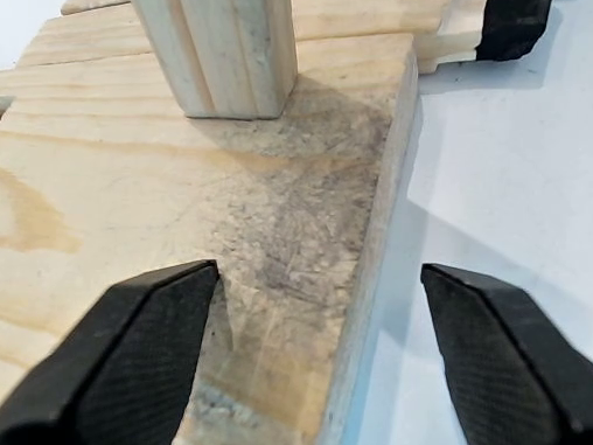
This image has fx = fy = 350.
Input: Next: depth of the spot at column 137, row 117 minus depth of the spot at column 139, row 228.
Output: The depth gap between the spot at column 139, row 228 and the farther spot at column 137, row 117 is 0.029 meters.
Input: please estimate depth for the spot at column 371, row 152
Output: The camera is separated from the spot at column 371, row 152 by 0.106 meters.
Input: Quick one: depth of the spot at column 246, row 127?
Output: The spot at column 246, row 127 has a depth from the camera of 0.128 meters.
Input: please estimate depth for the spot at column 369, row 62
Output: Seen from the camera, the spot at column 369, row 62 lies at a depth of 0.127 meters.
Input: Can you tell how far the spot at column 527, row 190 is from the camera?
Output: The spot at column 527, row 190 is at a depth of 0.120 meters.
